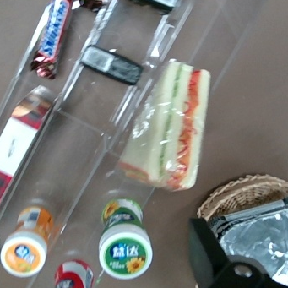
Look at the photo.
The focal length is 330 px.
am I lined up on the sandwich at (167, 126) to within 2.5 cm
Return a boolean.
false
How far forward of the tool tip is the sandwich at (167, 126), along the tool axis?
around 16.5 cm
